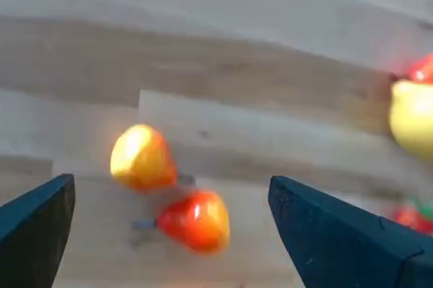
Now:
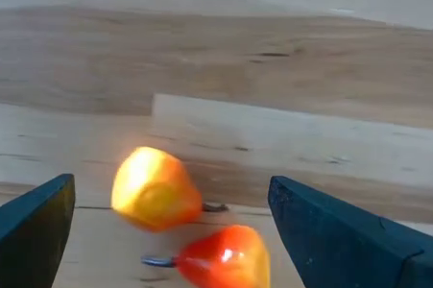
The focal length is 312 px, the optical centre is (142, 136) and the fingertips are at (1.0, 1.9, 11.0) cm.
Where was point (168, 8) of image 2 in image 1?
[151, 27]
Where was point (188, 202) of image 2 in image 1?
[169, 170]
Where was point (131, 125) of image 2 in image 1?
[120, 113]
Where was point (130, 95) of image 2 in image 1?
[120, 90]
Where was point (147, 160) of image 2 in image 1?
[139, 137]
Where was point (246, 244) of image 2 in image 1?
[211, 204]
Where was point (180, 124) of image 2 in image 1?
[159, 113]
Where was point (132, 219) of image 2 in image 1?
[127, 183]
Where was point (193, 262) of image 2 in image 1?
[172, 220]
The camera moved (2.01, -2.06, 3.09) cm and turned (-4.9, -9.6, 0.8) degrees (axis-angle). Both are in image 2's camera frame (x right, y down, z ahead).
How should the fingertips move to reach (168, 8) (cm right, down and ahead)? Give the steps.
Match in image 1: (151, 27)
Lens distortion: small
Corrected for the turn = (151, 27) rotated by (4.9, 9.6, -0.8) degrees = (204, -7)
Parallax in x = 204 − 168 = 36 px
Pixels from centre = 204 − 142 = 62 px
Depth = (focal length × move right − pixels from centre × move ahead) / parallax = (312 × 2.01 − 62 × 3.09) / 36 = (627.12 − 191.58) / 36 = 435.54 / 36 = 12.1 cm
Right of the camera = (x − centre x) × depth / focal length = (168 − 142) × 12.1 / 312 = 1.0 cm
Down from the camera = (y − centre y) × depth / focal length = (8 − 136) × 12.1 / 312 = -5.0 cm
Offset = (right, down, depth) − fingertips = (1.0, -5.0, 12.1) − (1.0, 1.9, 11.0) = (0.0, -6.9, 1.1) cm
Would the fingertips close on that exact spot? no
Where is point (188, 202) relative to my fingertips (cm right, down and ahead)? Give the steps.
Match in image 1: (169, 170)
Lens distortion: small
Corrected for the turn = (169, 170) rotated by (4.9, 9.6, -0.8) degrees = (223, 143)
Parallax in y = 143 − 202 = -59 px
Pixels from centre = 143 − 136 = 7 px
Depth = (focal length × move down − pixels from centre × move ahead) / parallax = (312 × (-2.06) − 7 × 3.09) / (-59) = (-642.72 − 21.63) / (-59) = -664.35 / (-59) = 11.3 cm
Right of the camera = (x − centre x) × depth / focal length = (188 − 142) × 11.3 / 312 = 1.7 cm
Down from the camera = (y − centre y) × depth / focal length = (202 − 136) × 11.3 / 312 = 2.4 cm
Offset = (right, down, depth) − fingertips = (1.7, 2.4, 11.3) − (1.0, 1.9, 11.0) = (0.7, 0.5, 0.3) cm
Would the fingertips close on that exact spot? yes
